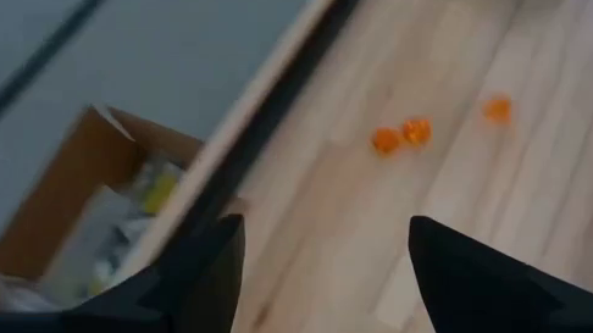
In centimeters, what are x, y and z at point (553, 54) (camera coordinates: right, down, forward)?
(23.0, -10.0, 34.9)

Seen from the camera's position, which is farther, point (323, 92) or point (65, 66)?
point (65, 66)

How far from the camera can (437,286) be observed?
3.55 inches

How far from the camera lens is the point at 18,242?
0.438 m

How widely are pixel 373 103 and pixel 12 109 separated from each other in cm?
130.9

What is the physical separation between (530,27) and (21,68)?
144.9cm

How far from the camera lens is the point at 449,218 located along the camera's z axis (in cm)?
30.0

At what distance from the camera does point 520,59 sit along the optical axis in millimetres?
347

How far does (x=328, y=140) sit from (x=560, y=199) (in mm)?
187

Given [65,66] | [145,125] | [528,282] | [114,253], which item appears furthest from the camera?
[65,66]

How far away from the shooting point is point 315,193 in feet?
1.008

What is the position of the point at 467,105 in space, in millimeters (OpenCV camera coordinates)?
(145, -52, 332)

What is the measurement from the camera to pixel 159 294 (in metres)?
0.062

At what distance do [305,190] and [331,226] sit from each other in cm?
3.4

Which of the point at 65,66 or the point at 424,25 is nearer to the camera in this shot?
the point at 424,25

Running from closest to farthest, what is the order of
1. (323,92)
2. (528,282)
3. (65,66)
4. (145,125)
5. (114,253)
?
(528,282)
(323,92)
(145,125)
(114,253)
(65,66)

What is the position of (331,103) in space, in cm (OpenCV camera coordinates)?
(2.9, -5.3, 33.4)

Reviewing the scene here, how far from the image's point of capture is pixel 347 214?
0.990 ft

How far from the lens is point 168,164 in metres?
0.553

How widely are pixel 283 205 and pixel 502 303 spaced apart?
0.241 metres

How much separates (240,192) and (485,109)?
0.215m

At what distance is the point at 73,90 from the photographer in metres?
1.241

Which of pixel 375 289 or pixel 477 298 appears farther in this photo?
pixel 375 289
